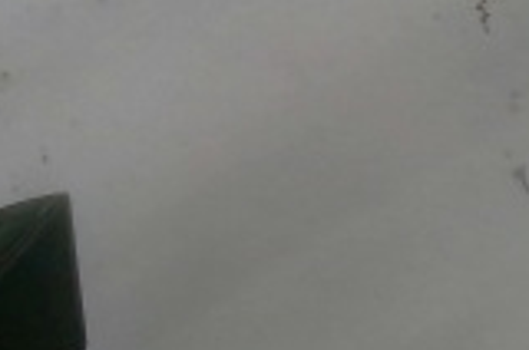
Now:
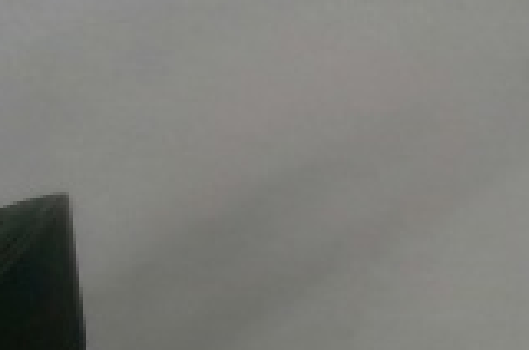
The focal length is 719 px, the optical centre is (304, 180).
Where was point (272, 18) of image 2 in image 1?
[431, 241]
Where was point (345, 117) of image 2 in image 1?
[495, 321]
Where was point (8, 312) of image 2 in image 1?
on the gripper
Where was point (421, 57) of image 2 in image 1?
out of view
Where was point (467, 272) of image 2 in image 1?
out of view
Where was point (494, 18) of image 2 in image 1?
out of view
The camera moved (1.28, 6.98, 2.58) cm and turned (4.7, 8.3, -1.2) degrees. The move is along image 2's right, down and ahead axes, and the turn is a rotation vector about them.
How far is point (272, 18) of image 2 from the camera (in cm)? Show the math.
Match in image 1: (431, 241)
Lens distortion: small
Without the rotation = (431, 241) rotated by (-4.7, -8.3, 1.2) degrees = (324, 301)
Parallax in y = 301 − 18 = 283 px
Pixels from centre = 301 − 180 = 121 px
Depth = (focal length × move down − pixels from centre × move ahead) ÷ parallax = (719 × 6.98 − 121 × 2.58) ÷ 283 = (5018.62 − 312.18) ÷ 283 = 4706.44 ÷ 283 = 16.6 cm
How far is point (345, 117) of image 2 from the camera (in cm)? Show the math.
Match in image 1: (495, 321)
Lens distortion: small
Without the rotation = (495, 321) rotated by (-4.7, -8.3, 1.2) degrees = (386, 382)
Parallax in y = 382 − 117 = 265 px
Pixels from centre = 382 − 180 = 202 px
Depth = (focal length × move down − pixels from centre × move ahead) ÷ parallax = (719 × 6.98 − 202 × 2.58) ÷ 265 = (5018.62 − 521.16) ÷ 265 = 4497.46 ÷ 265 = 17.0 cm
